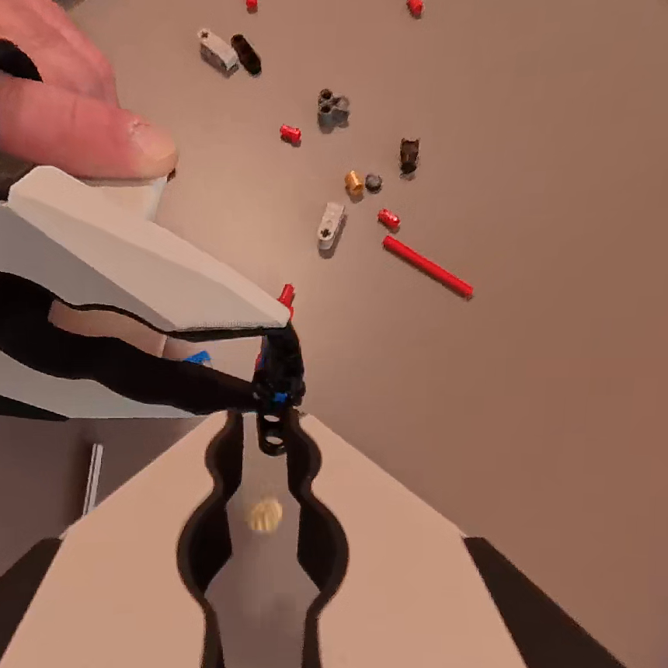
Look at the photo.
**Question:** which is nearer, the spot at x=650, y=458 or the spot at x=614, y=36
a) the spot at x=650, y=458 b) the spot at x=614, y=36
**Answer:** a) the spot at x=650, y=458

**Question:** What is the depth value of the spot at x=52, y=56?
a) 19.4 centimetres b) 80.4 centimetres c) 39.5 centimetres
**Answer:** a) 19.4 centimetres

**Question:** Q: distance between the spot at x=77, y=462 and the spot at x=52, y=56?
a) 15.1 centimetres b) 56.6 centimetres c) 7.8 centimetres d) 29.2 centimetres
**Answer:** a) 15.1 centimetres

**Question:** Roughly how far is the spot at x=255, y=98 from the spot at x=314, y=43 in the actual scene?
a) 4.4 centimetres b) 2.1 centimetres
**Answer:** a) 4.4 centimetres

